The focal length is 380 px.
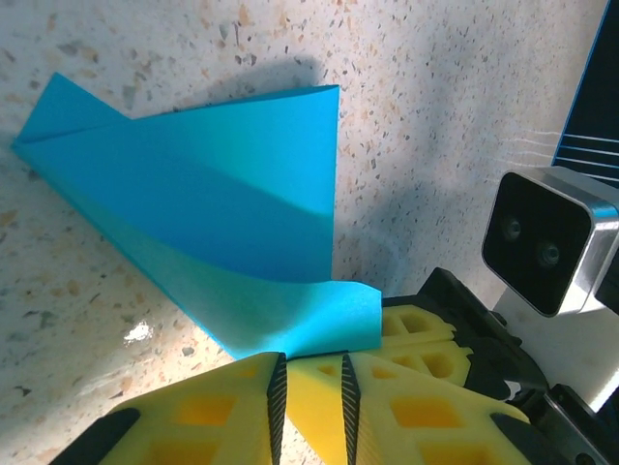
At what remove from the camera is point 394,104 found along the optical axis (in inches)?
6.01

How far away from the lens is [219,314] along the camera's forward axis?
0.100 metres

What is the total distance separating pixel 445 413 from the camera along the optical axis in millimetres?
65

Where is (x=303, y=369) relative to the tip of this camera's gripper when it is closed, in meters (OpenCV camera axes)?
(-0.003, 0.008, 0.022)

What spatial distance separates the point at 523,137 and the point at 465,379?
0.305 metres

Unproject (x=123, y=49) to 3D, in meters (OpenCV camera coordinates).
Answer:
(-0.035, -0.034, 0.071)

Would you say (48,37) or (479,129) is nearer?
(48,37)

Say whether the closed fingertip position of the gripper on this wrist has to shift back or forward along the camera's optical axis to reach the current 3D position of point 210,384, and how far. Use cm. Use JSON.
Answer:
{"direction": "back", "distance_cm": 2.1}

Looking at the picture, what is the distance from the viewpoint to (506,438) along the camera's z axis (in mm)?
56

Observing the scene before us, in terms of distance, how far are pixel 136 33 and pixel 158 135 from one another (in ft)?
0.063

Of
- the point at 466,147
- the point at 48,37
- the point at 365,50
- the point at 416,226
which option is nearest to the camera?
the point at 48,37

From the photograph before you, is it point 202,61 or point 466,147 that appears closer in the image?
point 202,61

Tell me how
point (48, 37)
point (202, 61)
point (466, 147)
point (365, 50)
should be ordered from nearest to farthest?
point (48, 37), point (202, 61), point (365, 50), point (466, 147)

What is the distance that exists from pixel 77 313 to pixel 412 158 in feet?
0.494

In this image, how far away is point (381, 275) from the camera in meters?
0.192

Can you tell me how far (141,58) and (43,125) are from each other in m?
0.022

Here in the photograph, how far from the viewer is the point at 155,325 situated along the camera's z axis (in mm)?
95

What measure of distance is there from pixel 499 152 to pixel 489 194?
35mm

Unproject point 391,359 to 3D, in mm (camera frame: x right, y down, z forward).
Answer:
(27, 42, 124)

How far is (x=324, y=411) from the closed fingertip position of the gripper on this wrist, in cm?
2.8

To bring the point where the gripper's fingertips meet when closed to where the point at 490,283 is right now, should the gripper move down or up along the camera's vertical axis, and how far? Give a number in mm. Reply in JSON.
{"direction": "down", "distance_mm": 26}

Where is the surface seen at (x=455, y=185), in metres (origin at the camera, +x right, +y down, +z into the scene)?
(0.092, -0.029, 0.238)

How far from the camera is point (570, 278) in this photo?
0.381ft

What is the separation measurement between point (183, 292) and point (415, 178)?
13.4cm

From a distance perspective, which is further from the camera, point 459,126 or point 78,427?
point 459,126

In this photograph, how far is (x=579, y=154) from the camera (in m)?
0.556

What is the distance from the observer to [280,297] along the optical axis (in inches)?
3.98
